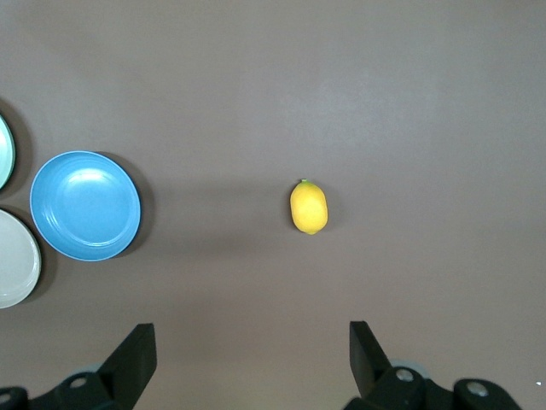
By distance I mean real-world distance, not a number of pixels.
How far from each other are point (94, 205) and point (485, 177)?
688 millimetres

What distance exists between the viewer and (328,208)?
583 millimetres

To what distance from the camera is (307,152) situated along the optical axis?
0.567m

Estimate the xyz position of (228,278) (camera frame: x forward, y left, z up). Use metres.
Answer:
(0.615, 0.087, -0.133)

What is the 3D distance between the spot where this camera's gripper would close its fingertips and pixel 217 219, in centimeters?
44.3

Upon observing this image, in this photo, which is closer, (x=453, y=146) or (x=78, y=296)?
(x=453, y=146)

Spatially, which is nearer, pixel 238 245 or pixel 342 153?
pixel 342 153

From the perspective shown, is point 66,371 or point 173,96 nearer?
point 173,96

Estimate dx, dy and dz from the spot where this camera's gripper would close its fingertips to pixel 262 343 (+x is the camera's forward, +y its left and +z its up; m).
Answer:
(0.473, 0.014, -0.206)

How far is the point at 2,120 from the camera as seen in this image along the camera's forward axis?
57.1 centimetres

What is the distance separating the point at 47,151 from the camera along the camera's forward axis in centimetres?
58.6

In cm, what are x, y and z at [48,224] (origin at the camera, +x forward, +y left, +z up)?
(59.1, 41.0, -3.2)

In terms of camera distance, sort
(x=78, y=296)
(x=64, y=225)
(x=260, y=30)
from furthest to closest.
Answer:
1. (x=78, y=296)
2. (x=64, y=225)
3. (x=260, y=30)

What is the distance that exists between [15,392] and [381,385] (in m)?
0.110

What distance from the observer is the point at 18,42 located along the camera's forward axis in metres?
0.554

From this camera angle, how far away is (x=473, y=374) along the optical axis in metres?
0.630

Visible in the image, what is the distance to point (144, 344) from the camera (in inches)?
5.37

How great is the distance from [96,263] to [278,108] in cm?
44.4

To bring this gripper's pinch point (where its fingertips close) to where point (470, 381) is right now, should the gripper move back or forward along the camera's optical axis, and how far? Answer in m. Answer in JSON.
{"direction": "back", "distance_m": 0.064}

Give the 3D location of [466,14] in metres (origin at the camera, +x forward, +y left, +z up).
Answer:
(0.516, -0.302, 0.303)

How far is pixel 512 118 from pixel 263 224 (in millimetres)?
454

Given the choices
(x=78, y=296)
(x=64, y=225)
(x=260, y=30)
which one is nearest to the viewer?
(x=260, y=30)

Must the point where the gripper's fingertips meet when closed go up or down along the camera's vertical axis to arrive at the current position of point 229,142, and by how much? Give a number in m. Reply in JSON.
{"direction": "up", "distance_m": 0.170}

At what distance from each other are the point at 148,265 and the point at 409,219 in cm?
48.2

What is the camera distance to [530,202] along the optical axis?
56.5cm

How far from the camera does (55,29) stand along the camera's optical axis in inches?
21.55

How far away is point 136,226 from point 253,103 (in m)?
0.298
